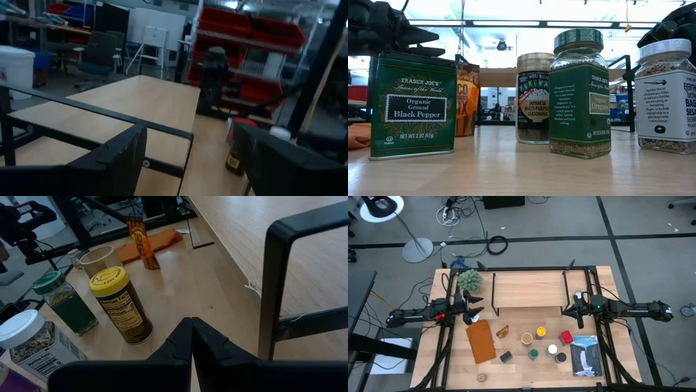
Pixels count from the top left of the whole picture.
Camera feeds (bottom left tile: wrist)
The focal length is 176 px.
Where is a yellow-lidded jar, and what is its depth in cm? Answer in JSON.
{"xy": [116, 305], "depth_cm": 21.9}
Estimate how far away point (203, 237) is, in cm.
50.3
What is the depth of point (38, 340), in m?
0.188
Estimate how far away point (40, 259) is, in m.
0.742
